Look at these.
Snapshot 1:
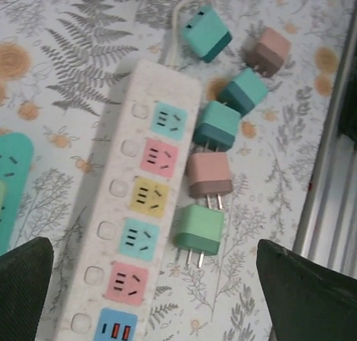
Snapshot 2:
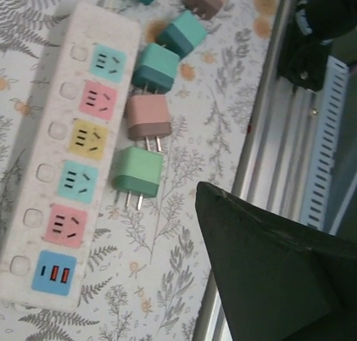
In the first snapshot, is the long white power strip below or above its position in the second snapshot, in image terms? below
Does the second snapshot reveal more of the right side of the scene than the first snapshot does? yes
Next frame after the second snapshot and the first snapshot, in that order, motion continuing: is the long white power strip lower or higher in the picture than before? lower
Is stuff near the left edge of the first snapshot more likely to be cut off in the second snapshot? yes
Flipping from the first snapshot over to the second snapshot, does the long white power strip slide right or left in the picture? left
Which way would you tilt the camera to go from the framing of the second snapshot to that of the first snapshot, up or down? up
